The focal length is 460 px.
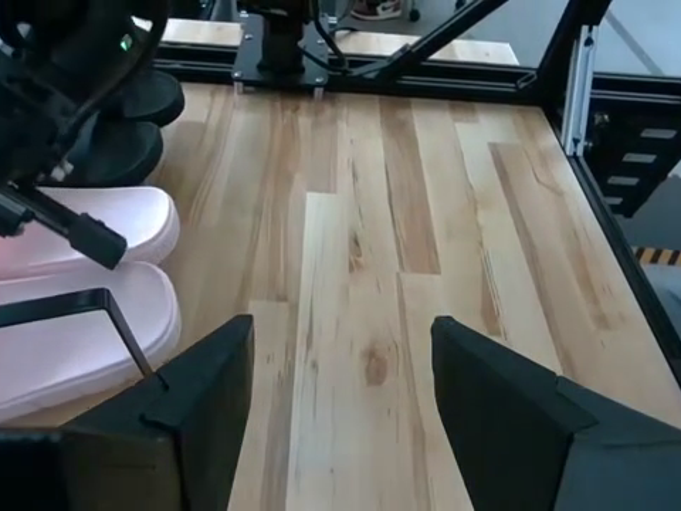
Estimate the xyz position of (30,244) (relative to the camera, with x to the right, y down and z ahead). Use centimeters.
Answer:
(-23.0, -0.8, 32.3)

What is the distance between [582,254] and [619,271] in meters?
0.036

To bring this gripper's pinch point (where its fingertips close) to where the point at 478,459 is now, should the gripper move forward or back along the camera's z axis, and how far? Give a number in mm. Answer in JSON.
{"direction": "back", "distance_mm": 27}

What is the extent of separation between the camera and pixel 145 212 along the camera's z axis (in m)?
0.354

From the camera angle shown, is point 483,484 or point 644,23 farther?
point 644,23

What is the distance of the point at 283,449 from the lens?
0.329 meters

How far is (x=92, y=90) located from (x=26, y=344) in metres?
0.163

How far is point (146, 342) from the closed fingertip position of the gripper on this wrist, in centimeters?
21.9

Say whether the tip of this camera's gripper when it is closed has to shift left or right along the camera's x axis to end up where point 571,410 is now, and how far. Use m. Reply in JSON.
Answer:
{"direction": "right", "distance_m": 0.030}

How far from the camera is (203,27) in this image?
70.8 centimetres

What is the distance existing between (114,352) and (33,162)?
0.402ft

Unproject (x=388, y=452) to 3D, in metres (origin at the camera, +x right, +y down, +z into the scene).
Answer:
(0.034, 0.142, 0.333)

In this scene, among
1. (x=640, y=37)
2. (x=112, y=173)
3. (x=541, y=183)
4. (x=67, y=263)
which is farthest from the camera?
(x=640, y=37)

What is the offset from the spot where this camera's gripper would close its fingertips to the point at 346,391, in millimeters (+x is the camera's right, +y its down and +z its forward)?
(2, 86, 251)

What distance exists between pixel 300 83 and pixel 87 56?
390 millimetres

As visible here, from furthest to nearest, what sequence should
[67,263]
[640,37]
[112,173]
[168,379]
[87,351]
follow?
[640,37] → [112,173] → [67,263] → [87,351] → [168,379]

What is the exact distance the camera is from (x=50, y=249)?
12.76 inches

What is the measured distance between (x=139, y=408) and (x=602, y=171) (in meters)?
0.804

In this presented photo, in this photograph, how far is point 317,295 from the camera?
416 mm

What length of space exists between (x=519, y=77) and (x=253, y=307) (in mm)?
517

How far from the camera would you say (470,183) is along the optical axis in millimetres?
537

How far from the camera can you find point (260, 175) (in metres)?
0.512

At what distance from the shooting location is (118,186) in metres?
0.387

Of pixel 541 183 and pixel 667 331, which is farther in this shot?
pixel 541 183

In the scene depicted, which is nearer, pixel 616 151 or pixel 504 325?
pixel 504 325

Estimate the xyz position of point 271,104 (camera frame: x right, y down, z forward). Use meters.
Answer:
(-0.092, -0.200, 0.606)

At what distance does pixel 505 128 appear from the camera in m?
0.615
